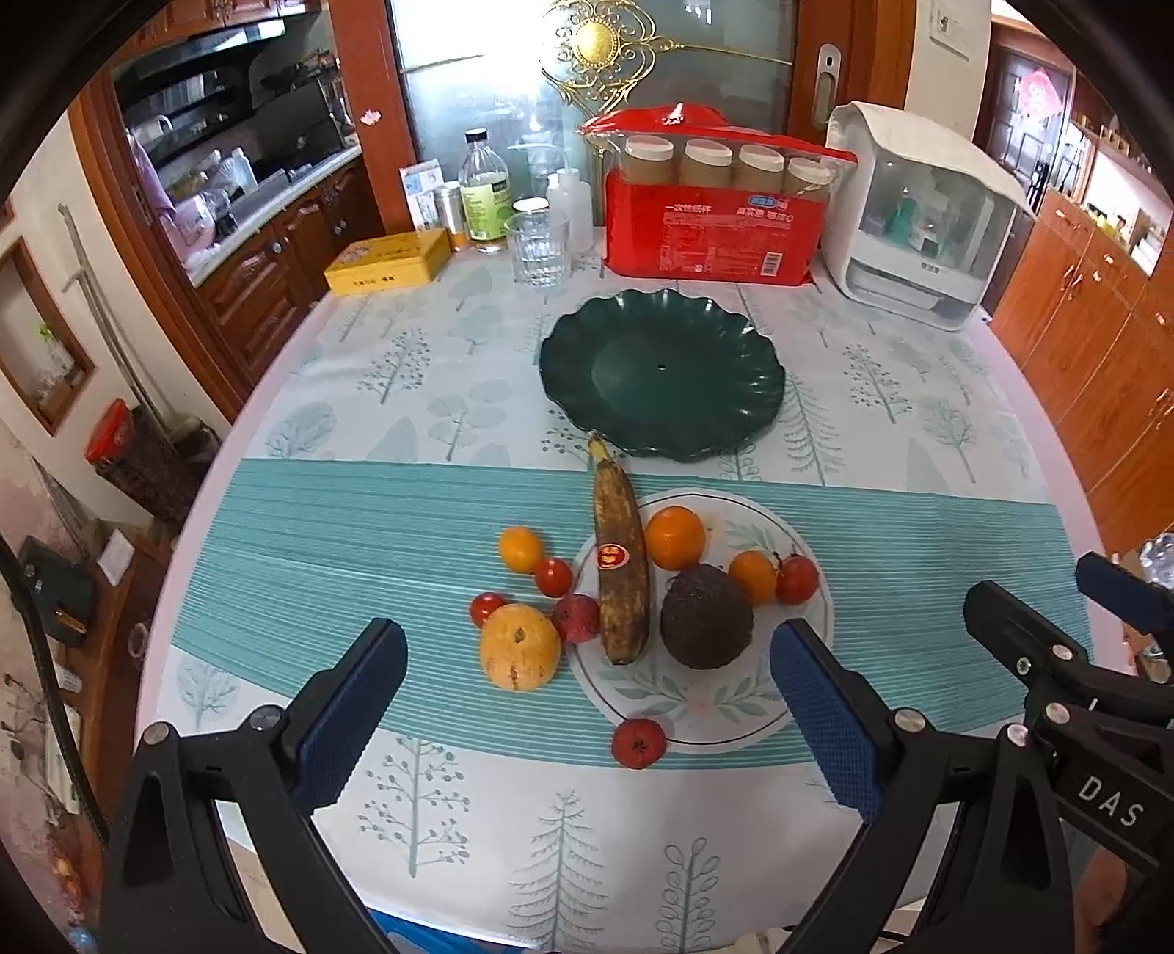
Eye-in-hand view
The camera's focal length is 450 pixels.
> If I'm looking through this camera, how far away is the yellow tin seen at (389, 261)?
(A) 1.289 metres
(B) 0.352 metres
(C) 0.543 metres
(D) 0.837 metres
(C)
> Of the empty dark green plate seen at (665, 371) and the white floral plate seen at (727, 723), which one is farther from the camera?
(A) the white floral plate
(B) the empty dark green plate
(B)
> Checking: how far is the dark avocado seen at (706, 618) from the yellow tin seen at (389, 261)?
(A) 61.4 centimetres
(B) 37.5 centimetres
(A)
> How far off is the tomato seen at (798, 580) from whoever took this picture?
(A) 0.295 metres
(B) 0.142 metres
(A)
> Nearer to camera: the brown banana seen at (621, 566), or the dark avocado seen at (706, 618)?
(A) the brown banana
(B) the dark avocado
(B)
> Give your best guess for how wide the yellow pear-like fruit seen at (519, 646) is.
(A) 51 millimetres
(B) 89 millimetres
(A)
